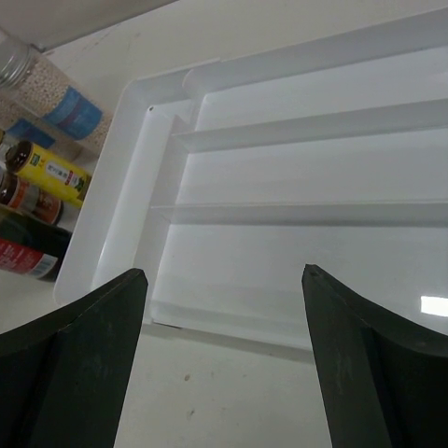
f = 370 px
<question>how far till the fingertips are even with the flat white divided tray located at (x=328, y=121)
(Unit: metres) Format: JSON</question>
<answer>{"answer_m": 0.181}</answer>
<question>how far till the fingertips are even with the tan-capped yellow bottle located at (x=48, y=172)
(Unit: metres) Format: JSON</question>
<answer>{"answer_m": 0.207}</answer>
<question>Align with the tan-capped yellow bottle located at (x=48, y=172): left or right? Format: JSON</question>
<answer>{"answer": "left"}</answer>
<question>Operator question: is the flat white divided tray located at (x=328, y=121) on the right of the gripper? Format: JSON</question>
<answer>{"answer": true}</answer>
